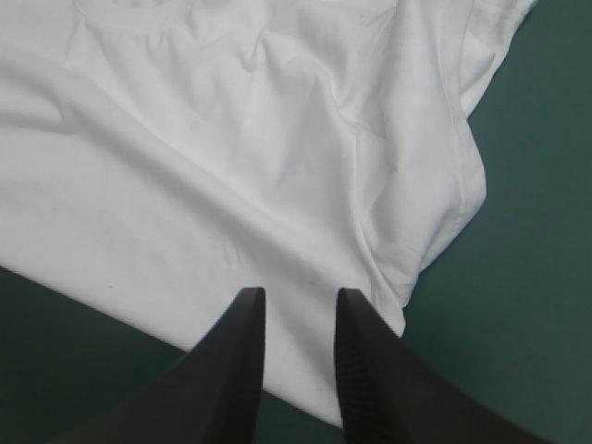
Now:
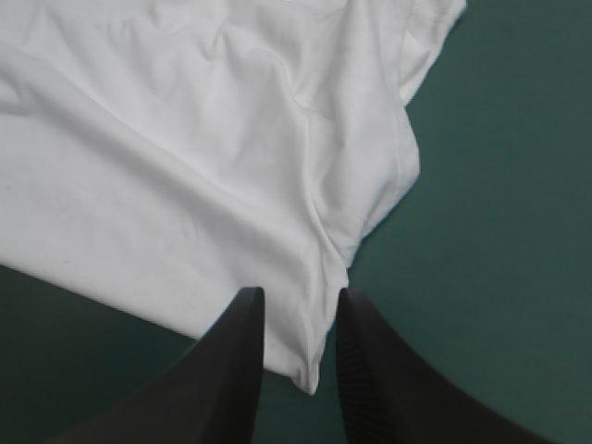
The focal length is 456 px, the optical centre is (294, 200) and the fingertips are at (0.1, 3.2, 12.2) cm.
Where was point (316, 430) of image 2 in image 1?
out of view
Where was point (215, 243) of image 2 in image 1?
[259, 273]
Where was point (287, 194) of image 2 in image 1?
[333, 222]
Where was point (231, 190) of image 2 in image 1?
[274, 214]
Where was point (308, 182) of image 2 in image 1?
[357, 209]
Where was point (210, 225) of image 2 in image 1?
[253, 252]
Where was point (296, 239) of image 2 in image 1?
[344, 272]
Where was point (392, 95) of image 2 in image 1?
[452, 107]
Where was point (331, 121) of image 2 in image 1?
[382, 138]
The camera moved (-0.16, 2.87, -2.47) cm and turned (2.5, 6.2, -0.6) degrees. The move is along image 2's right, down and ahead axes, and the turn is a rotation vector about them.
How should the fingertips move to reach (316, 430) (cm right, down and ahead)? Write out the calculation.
In image 1: out of view, so can't triangulate
Depth ~ 28.0 cm
Right of the camera = (x - centre x) * depth / focal length = (316 - 294) * 28.0 / 456 = 1.4 cm
Down from the camera = (y - centre y) * depth / focal length = (430 - 200) * 28.0 / 456 = 14.1 cm
From the fingertips = (right, down, depth) - fingertips = (1.4, 14.1, 28.0) - (0.1, 3.2, 12.2) = (1.3, 10.9, 15.8) cm
Between the fingers? no
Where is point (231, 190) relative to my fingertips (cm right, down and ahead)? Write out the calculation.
In image 1: (274, 214)
Lens distortion: small
Corrected for the turn = (274, 214) rotated by (-2.5, -6.2, 0.6) degrees = (224, 234)
Parallax in y = 234 - 190 = 44 px
Pixels from centre = 234 - 200 = 34 px
Depth = (focal length * move down - pixels from centre * move ahead) / parallax = (456 * 2.87 - 34 * (-2.47)) / 44 = (1308.72 - (-83.98)) / 44 = 1392.7 / 44 = 31.7 cm
Right of the camera = (x - centre x) * depth / focal length = (231 - 294) * 31.7 / 456 = -4.4 cm
Down from the camera = (y - centre y) * depth / focal length = (190 - 200) * 31.7 / 456 = -0.7 cm
From the fingertips = (right, down, depth) - fingertips = (-4.4, -0.7, 31.7) - (0.1, 3.2, 12.2) = (-4.5, -3.9, 19.5) cm
Between the fingers? no
